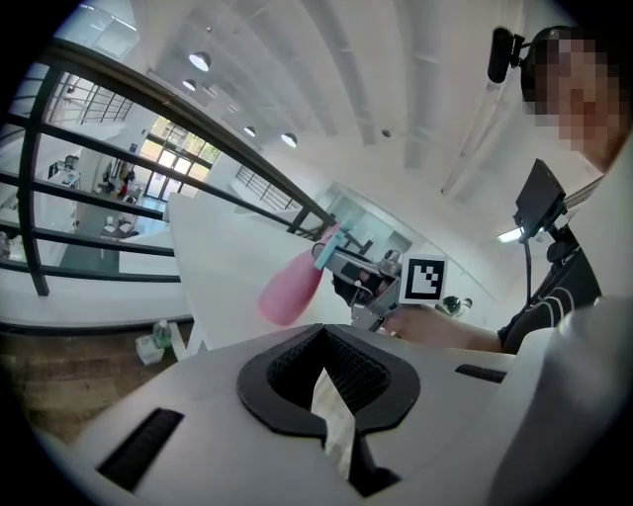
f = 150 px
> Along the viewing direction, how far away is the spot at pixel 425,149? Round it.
approximately 9 feet
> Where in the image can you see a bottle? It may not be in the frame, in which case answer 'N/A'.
293,288
